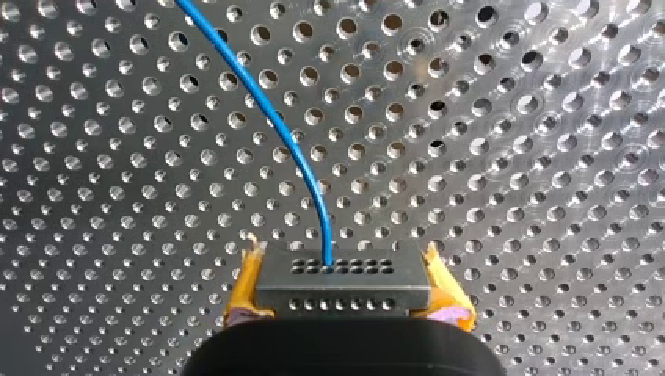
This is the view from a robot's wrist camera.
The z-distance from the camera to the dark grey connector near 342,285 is 4.4 inches.
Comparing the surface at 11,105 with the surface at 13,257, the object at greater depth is the surface at 13,257.
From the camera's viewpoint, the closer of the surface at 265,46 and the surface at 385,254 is the surface at 385,254.
